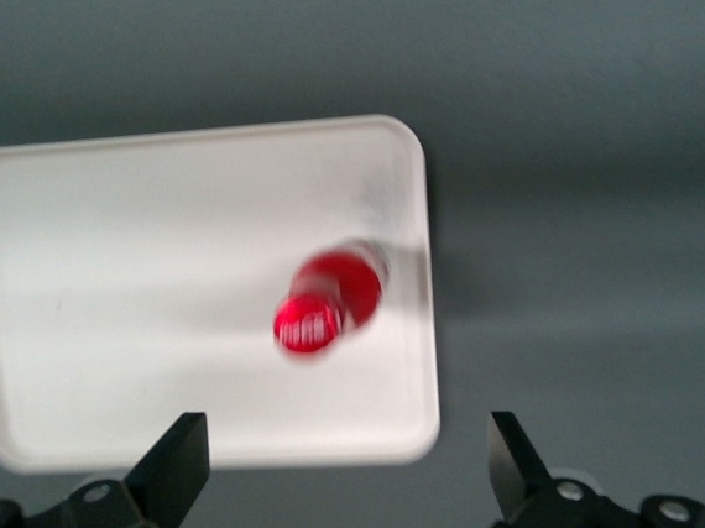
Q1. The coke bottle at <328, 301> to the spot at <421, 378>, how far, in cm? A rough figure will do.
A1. 20 centimetres

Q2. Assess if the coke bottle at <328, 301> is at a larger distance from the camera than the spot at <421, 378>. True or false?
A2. false

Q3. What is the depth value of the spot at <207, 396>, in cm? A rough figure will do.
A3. 40 centimetres

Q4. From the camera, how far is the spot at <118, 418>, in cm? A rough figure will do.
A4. 41 centimetres

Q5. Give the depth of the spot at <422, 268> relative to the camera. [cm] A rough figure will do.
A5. 37 centimetres

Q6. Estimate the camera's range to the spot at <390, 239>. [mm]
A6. 369 millimetres

